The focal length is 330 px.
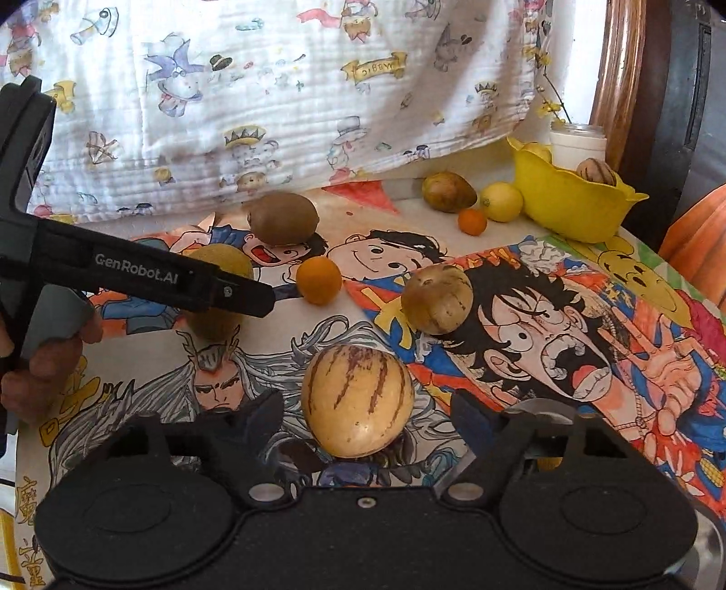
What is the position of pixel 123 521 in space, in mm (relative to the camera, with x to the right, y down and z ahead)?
(-42, 36, 39)

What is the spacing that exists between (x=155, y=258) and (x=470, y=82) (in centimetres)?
39.9

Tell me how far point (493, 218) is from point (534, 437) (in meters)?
0.381

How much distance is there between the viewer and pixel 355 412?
0.132m

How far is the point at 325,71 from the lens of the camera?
24.3 cm

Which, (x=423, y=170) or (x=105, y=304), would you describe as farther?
(x=423, y=170)

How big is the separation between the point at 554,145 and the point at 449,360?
1.145 ft

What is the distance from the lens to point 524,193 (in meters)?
0.403

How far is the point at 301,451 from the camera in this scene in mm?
152

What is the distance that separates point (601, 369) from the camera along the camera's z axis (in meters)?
0.217

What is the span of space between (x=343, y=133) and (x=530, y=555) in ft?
1.103

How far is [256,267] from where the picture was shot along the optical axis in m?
0.276

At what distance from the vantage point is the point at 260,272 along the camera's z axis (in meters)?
0.270

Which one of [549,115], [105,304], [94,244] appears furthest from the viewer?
[549,115]

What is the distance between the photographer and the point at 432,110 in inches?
13.59

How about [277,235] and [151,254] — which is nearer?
[151,254]

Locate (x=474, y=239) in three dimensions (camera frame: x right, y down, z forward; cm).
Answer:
(12.0, -8.1, 35.9)

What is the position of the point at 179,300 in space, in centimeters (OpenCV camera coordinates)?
(-8.1, -0.5, 13.1)

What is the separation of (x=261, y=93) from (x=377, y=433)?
270 millimetres

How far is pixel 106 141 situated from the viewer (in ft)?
0.623

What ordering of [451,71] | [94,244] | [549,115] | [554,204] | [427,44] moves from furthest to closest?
[549,115] → [554,204] → [451,71] → [427,44] → [94,244]

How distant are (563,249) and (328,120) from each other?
1.056 feet

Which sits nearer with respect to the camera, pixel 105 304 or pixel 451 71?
pixel 105 304
